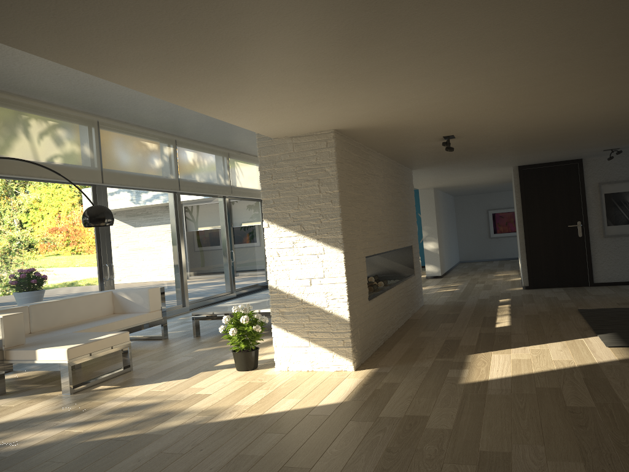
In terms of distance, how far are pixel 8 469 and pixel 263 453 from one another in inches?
54.3

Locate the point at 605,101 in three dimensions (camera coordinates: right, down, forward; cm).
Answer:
(225, -98, 421)

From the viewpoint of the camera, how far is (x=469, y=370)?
4108 millimetres

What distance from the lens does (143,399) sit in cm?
407

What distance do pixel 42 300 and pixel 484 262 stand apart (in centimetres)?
1207

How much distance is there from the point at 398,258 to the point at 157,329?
351 cm

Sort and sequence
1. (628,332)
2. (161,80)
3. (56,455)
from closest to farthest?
(161,80) < (56,455) < (628,332)

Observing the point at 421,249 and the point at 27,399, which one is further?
the point at 421,249

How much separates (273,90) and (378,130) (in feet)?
5.53

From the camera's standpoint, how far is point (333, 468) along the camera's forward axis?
8.44 ft

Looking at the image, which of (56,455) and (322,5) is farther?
(56,455)

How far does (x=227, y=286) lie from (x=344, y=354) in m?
6.88

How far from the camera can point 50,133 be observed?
22.3ft

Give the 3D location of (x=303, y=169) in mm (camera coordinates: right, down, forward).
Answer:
(-89, -486, 4489)

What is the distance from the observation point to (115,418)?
3641 millimetres

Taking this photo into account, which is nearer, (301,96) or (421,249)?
(301,96)

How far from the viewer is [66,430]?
348 centimetres

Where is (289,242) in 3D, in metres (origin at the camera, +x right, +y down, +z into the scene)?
(-0.21, 0.11, 4.53)

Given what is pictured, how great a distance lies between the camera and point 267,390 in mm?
4024

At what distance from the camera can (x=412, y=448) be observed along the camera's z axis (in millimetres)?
2726

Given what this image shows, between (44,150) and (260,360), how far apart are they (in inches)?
154

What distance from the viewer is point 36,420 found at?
3.76 m

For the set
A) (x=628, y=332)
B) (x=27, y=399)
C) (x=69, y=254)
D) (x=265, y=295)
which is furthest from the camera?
(x=265, y=295)
